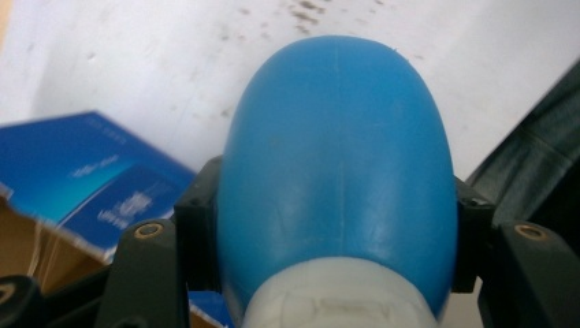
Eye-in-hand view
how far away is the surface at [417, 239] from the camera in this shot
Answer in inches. 2.6 in
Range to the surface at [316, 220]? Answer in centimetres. 6.5 cm
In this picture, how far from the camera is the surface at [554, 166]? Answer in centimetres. 39.1 cm
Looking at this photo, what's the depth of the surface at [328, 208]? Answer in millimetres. 65 mm
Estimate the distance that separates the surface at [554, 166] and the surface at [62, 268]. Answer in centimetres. 56.6 cm
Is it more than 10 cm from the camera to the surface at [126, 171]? Yes
